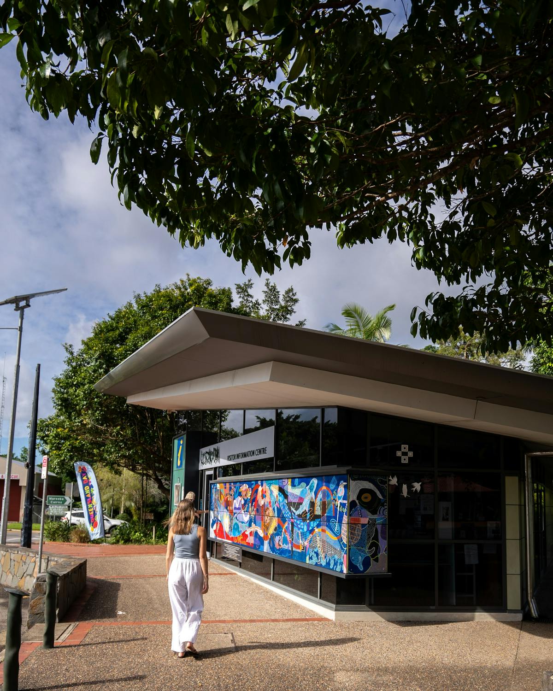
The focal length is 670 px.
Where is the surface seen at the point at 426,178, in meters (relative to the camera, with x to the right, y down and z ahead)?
(1.67, -1.87, 7.53)

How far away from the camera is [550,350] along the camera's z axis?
1988cm

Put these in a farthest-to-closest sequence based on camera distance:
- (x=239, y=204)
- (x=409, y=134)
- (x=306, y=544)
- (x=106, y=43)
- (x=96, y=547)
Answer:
(x=96, y=547) > (x=306, y=544) > (x=409, y=134) > (x=239, y=204) > (x=106, y=43)

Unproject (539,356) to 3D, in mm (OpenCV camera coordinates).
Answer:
(8612, 369, 22047)

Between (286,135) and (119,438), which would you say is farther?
(119,438)

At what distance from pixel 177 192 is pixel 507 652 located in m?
6.63

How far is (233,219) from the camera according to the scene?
8078 millimetres

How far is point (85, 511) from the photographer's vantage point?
24109 millimetres

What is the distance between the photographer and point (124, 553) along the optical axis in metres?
21.5

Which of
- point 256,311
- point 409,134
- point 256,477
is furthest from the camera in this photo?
point 256,311

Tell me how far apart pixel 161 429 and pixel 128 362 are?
54.3ft

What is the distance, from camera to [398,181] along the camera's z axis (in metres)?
7.68

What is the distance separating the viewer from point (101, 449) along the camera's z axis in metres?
28.1

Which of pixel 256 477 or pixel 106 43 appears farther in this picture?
pixel 256 477

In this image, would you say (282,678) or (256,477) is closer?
(282,678)

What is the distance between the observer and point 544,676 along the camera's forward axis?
4.12m

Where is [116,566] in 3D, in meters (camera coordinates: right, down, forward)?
(-4.03, 5.58, 17.03)

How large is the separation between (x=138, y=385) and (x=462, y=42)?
31.6 feet

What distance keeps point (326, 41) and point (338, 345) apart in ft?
11.0

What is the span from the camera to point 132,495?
4219 centimetres

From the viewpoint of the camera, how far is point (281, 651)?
7.80m

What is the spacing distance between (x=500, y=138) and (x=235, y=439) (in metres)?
10.1

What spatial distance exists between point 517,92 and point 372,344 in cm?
364
